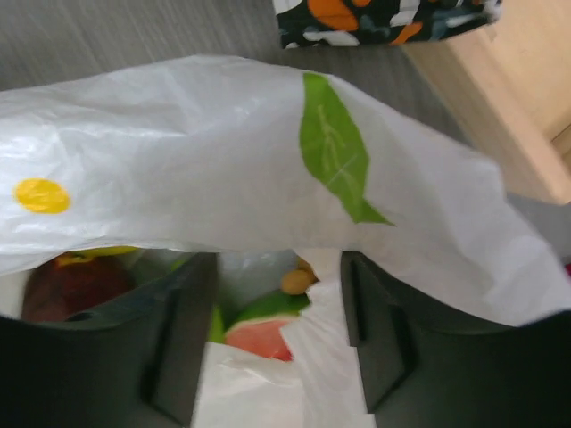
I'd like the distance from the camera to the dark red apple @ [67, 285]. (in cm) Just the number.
21.1
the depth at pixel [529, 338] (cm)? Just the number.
4.1
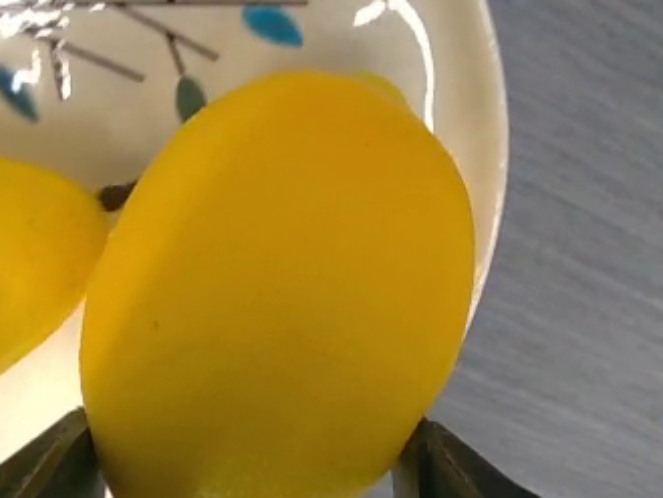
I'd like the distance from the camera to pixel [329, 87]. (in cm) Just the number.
12.3
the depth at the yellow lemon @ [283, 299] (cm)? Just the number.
11.7
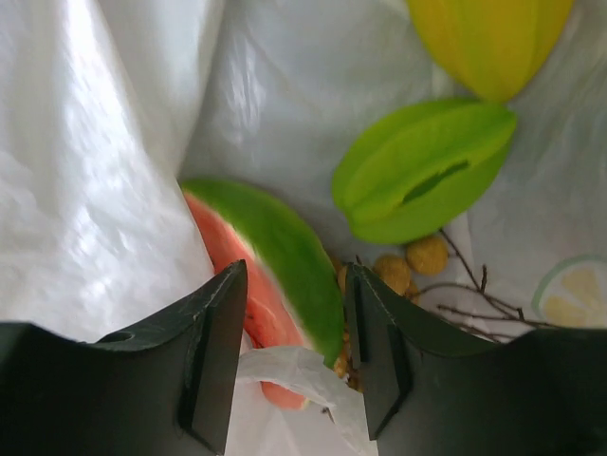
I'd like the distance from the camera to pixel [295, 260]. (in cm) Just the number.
18.4
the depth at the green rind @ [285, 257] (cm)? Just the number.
18.0
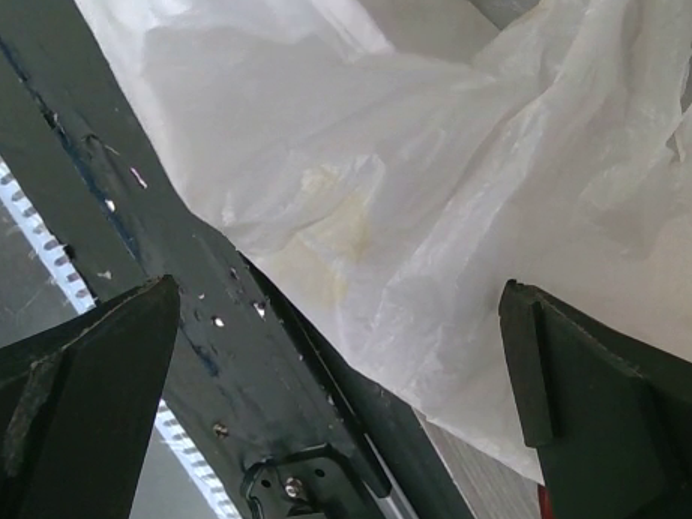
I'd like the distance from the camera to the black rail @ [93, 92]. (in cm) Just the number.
28.8
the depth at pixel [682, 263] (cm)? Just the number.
20.3
